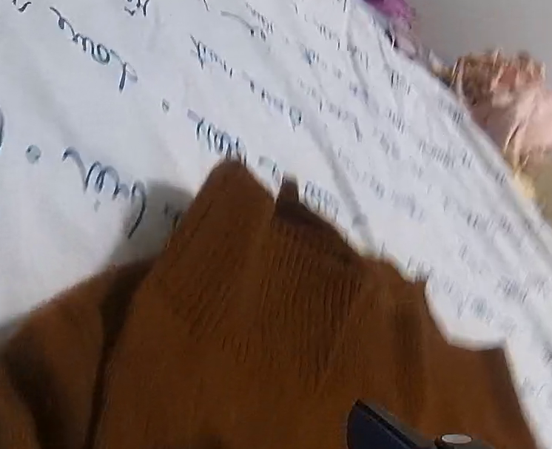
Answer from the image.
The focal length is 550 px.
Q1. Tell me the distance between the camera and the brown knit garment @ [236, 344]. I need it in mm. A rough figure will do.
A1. around 189 millimeters

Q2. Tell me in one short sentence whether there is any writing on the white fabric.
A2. Yes, the white fabric has dark cursive writing on it.

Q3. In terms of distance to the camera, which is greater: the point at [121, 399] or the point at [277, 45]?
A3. the point at [277, 45]

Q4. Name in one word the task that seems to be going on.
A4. Folding

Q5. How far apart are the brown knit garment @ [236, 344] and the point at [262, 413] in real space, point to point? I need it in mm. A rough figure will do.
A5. around 26 millimeters

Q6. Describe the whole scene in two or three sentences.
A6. A brown knit garment with a ribbed section lies on a white sheet printed with dark cursive lettering. Bunched pink and purple items sit near the top right, by a plain greyish background. Part of a dark gripper shows at the bottom edge.

